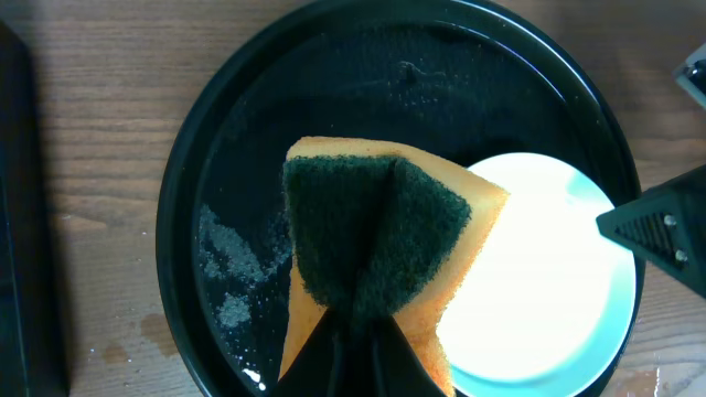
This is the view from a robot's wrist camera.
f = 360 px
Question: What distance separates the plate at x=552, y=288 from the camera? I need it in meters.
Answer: Close to 0.286 m.

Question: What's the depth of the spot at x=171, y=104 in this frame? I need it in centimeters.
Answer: Estimated at 24.7 cm.

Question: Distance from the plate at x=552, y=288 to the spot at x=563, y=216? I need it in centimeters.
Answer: It's about 5.8 cm.

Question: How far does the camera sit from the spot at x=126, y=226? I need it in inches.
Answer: Estimated at 9.3 in.

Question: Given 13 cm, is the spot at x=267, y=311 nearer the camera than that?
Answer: no

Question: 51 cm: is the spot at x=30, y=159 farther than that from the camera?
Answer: no

